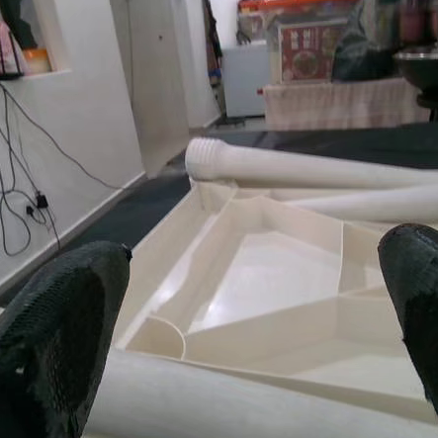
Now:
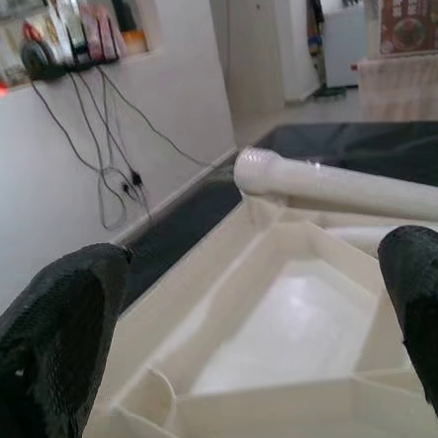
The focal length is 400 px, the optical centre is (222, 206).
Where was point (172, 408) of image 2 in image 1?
[181, 343]
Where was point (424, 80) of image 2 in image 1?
[320, 104]
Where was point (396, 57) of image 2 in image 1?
[296, 84]
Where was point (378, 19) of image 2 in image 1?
[278, 50]
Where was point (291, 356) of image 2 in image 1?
[274, 294]
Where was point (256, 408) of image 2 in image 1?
[257, 333]
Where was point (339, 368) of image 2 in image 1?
[319, 296]
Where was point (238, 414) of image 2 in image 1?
[243, 340]
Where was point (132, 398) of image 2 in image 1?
[139, 341]
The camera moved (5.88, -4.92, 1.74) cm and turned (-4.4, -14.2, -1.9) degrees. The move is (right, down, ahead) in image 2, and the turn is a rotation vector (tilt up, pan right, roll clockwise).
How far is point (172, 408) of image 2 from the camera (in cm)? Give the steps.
Match in image 1: (181, 343)
Lens distortion: small
Corrected for the turn = (181, 343) rotated by (4.4, 14.2, 1.9) degrees = (277, 310)
Parallax in x = 277 - 172 = 105 px
Pixels from centre = 277 - 222 = 55 px
Depth = (focal length × move right - pixels from centre × move ahead) / parallax = (400 × 5.88 - 55 × 1.74) / 105 = (2352 - 95.7) / 105 = 2256.3 / 105 = 21.5 cm
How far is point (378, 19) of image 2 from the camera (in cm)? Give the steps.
Match in image 1: (278, 50)
Lens distortion: small
Corrected for the turn = (278, 50) rotated by (4.4, 14.2, 1.9) degrees = (396, 4)
Parallax in x = 396 - 378 = 18 px
Pixels from centre = 396 - 222 = 174 px
Depth = (focal length × move right - pixels from centre × move ahead) / parallax = (400 × 5.88 - 174 × 1.74) / 18 = (2352 - 302.76) / 18 = 2049.24 / 18 = 113.8 cm
